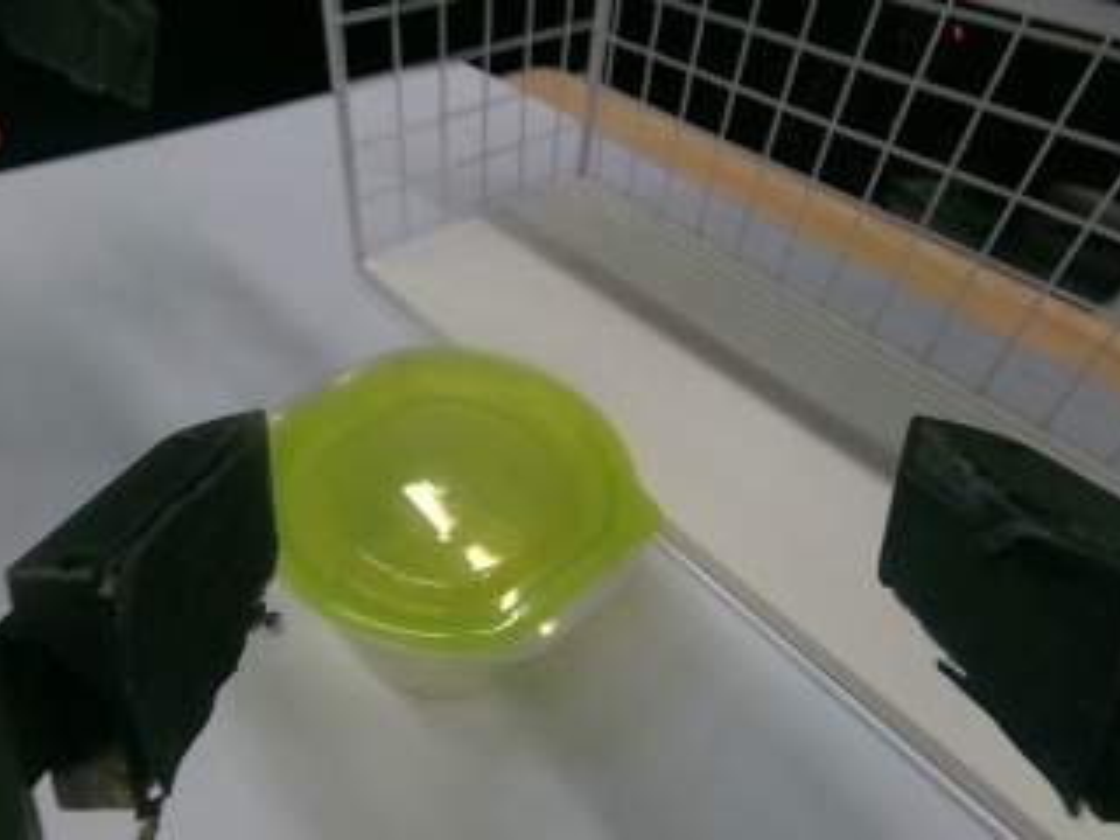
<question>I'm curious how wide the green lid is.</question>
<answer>10.0 centimeters</answer>
